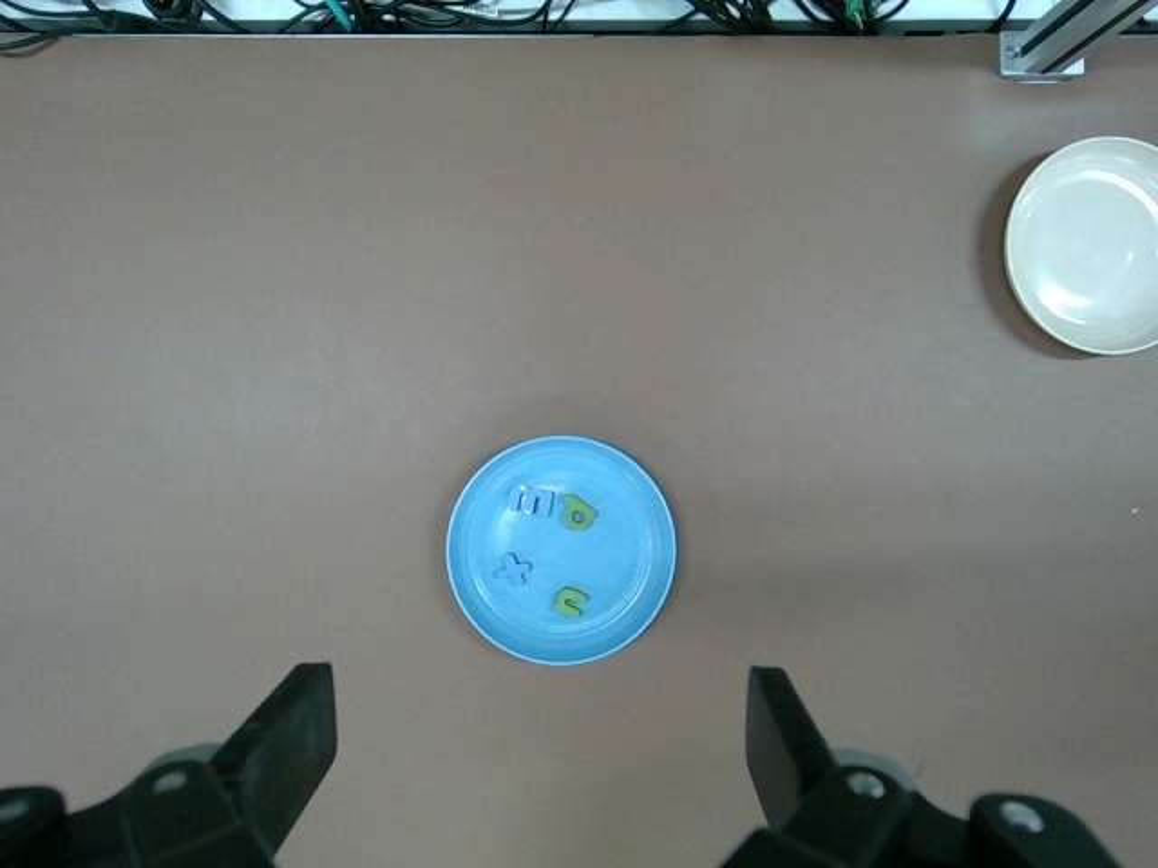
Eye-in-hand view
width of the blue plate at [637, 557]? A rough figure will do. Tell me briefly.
20 cm wide.
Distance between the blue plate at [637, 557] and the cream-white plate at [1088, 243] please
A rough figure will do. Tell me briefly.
I'd say 52 cm.
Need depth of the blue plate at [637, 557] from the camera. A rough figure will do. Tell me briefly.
Depth: 63 cm.
